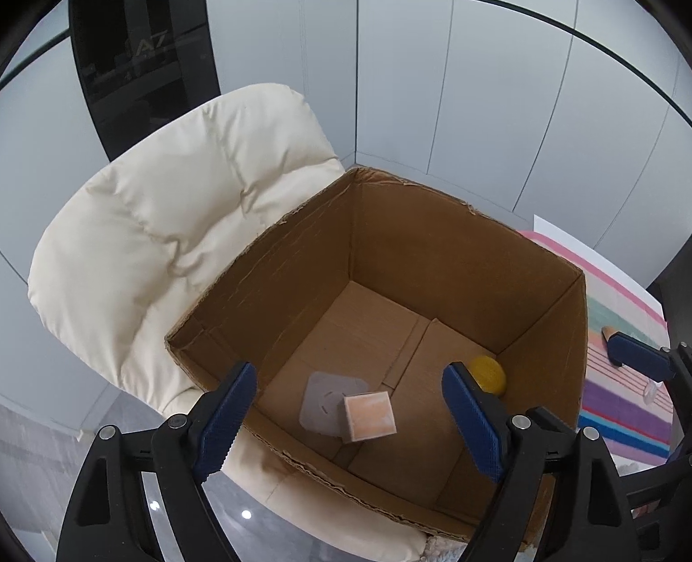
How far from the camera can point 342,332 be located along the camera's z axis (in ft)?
1.34

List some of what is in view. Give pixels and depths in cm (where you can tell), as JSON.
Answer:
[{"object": "flat grey lid", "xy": [321, 404], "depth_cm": 31.4}, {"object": "open cardboard box", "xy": [444, 241], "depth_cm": 30.6}, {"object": "yellow lid", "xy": [487, 375], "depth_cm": 30.4}, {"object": "striped cloth", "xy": [627, 379]}, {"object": "cream padded chair", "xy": [172, 241], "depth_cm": 30.4}]

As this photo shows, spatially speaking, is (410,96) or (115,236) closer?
(115,236)

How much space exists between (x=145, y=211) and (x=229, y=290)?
0.587 ft

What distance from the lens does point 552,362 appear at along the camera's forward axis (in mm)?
212

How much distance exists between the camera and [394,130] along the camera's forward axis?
119.6 cm

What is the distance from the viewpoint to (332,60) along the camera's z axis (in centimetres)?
88.4

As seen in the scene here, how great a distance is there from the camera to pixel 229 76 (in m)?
0.59

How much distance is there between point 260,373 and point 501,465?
33.1 centimetres

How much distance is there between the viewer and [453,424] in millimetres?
319

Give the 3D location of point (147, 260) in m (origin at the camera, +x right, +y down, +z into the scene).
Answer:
(-0.235, -0.027, 0.263)

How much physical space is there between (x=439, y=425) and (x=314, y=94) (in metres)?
1.16

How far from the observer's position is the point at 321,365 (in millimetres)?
376

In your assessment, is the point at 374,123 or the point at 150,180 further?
the point at 374,123

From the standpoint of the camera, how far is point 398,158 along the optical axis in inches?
51.41

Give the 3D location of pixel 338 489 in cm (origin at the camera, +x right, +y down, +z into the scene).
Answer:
(-0.4, 11.2, 11.7)

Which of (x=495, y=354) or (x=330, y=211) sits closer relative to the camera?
(x=330, y=211)

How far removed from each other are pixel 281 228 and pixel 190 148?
205mm
